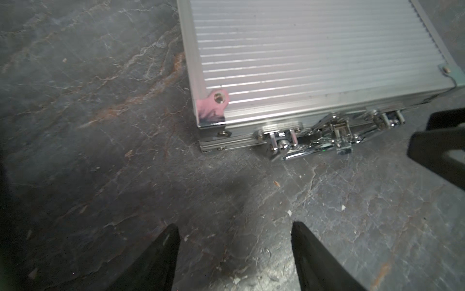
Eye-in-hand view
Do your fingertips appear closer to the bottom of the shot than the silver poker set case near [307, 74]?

Yes

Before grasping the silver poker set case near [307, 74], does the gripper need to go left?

No

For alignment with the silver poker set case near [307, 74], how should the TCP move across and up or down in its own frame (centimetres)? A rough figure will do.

right: 5 / up: 8

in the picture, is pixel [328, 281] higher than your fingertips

No

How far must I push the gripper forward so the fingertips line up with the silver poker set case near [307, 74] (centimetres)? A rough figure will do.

6

